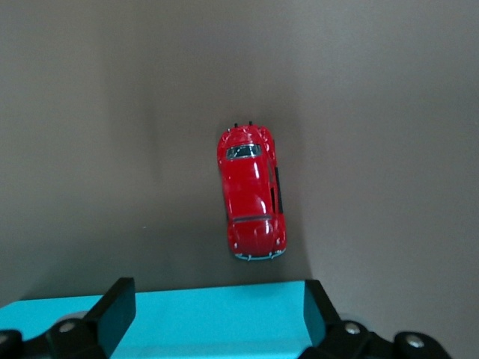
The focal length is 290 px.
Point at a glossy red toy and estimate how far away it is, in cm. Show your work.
Pixel: (247, 153)
Opposite edges: (242, 125), (260, 259)
Apparent size = √((260 − 242)² + (259 − 125)²) = 135 px
Physical size ≈ 9.2 cm
Depth = focal length × physical size ÷ apparent size = 290 × 9.2 ÷ 135 = 19.8 cm
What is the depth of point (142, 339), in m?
0.176
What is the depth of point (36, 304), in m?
0.243
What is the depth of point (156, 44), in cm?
21.4
